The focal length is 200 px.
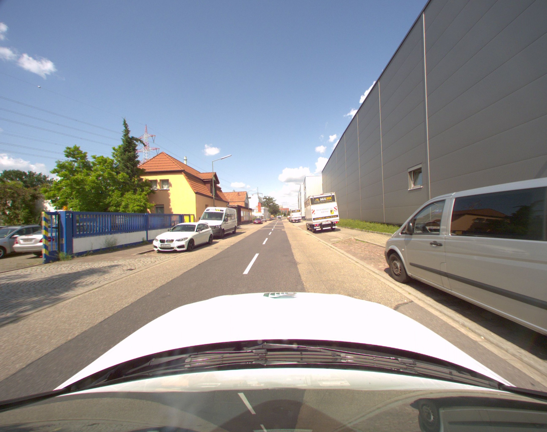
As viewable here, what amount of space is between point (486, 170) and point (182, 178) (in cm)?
2122

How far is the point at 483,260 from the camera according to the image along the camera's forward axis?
252cm

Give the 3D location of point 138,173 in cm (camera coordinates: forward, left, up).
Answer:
(1786, 1215, 353)

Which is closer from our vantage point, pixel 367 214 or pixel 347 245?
pixel 347 245

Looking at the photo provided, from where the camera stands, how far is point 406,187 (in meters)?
11.7

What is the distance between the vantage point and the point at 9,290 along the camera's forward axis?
4.81 metres

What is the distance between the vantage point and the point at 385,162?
14.2 metres

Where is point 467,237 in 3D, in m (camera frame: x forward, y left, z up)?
(2.78, -2.58, -0.31)

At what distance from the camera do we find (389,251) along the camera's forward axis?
16.5 ft

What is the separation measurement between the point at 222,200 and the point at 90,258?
20778 mm

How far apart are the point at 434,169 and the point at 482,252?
8.61m

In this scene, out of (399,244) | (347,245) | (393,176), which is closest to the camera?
(399,244)

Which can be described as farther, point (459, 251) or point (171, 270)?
point (171, 270)

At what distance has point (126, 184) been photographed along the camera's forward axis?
16.7 m

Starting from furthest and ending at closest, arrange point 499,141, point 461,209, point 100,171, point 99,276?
point 100,171 → point 499,141 → point 99,276 → point 461,209

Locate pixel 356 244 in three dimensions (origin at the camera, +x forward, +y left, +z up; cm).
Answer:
(1023, -398, -147)

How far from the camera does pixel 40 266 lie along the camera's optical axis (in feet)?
23.9

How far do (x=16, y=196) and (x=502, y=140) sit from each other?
1193 inches

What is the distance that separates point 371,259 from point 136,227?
12697mm

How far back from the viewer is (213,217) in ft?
58.4

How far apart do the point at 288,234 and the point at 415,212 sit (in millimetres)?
13924

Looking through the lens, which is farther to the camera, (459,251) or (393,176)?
(393,176)

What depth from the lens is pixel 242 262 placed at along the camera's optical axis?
697cm
